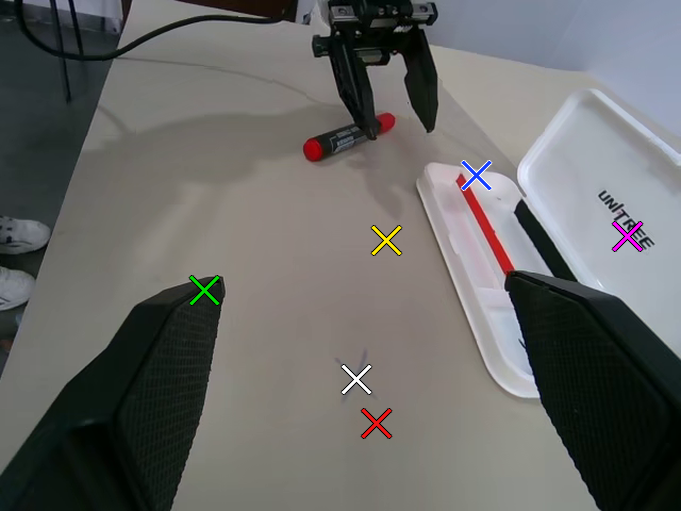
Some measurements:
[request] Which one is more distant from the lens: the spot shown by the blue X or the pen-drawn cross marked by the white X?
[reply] spot shown by the blue X
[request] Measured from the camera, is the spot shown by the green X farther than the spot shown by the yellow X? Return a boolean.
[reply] false
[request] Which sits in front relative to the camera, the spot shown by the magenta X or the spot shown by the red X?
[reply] spot shown by the red X
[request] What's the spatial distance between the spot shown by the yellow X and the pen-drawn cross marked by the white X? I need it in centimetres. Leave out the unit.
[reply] 12.3
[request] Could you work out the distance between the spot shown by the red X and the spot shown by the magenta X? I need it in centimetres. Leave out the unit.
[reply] 20.8
